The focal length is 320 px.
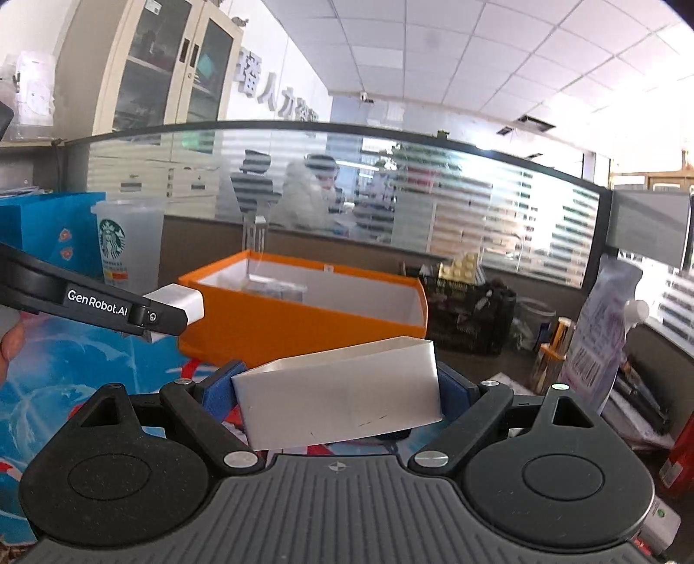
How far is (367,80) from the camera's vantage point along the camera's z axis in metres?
3.745

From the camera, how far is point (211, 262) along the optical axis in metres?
0.664

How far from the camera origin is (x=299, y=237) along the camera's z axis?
61.4 centimetres

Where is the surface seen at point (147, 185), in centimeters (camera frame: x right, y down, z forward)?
(-45.5, -24.9, 66.5)

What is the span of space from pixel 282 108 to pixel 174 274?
2.947 metres

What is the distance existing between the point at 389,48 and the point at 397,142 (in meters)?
3.130

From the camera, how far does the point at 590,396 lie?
209 mm

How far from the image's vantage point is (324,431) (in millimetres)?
107

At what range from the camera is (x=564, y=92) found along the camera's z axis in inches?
93.64

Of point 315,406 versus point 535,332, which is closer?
point 315,406

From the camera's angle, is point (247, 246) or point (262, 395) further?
point (247, 246)

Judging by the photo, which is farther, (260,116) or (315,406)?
(260,116)

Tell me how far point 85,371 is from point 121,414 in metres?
0.338

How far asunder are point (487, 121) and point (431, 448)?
545.1 centimetres

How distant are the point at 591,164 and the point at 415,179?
5.564 metres

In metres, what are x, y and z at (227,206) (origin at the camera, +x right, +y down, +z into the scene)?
(-0.224, -0.170, 0.637)

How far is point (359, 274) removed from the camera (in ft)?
1.626

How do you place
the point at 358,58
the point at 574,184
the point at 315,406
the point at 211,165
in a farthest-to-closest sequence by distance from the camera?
the point at 358,58, the point at 211,165, the point at 574,184, the point at 315,406

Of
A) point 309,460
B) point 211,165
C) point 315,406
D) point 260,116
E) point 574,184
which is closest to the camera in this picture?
point 309,460

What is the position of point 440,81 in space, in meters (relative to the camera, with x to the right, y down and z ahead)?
(1.316, -2.565, 3.273)

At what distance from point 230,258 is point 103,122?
2.568 ft

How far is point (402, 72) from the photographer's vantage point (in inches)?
128.54

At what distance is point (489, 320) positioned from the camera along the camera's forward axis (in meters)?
0.475
